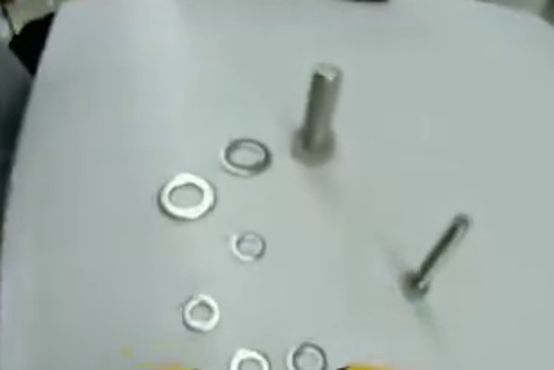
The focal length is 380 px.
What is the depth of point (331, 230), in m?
0.22
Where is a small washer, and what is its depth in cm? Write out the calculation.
Location: (237, 163)
Edges: (221, 157), (271, 157)
Size in the image = 271 - 221 = 50 px
Real size ~ 3.5 cm
Depth = focal length * real size / size in the image = 380 * 3.5 / 50 = 26.6 cm
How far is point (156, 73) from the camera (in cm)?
33.2
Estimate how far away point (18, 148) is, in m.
0.25
